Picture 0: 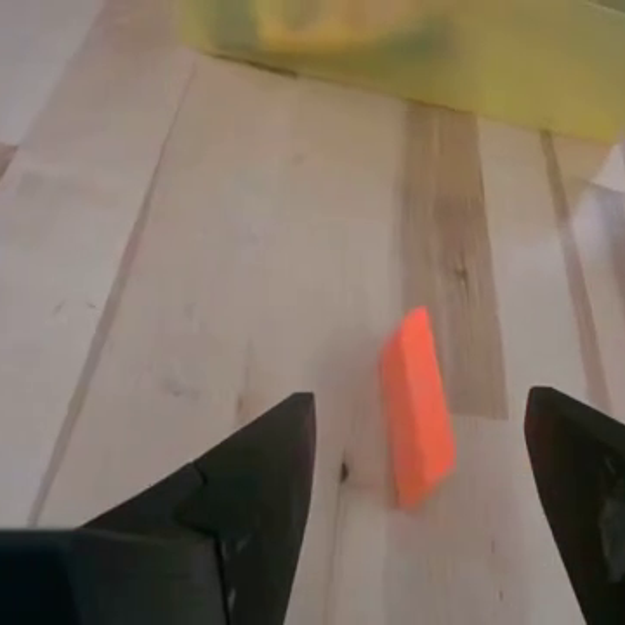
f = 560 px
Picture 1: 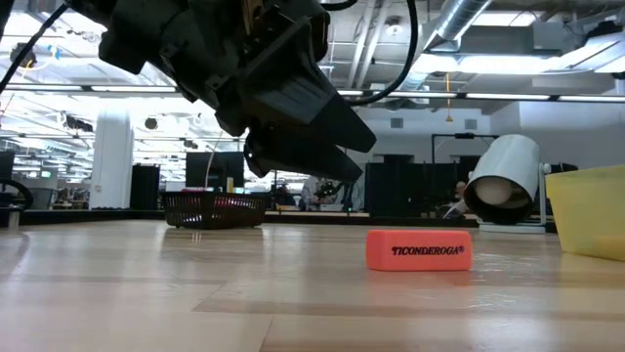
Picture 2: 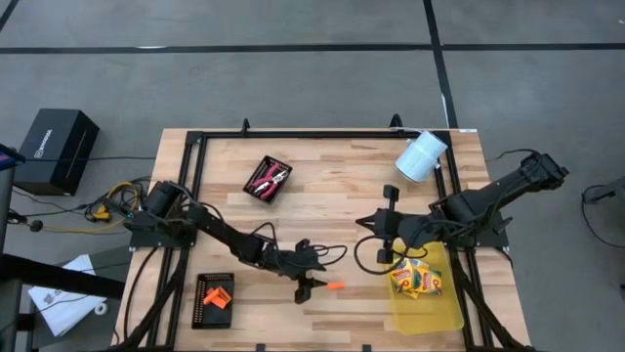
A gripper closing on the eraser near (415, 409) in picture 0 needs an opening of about 2.0 centimeters.
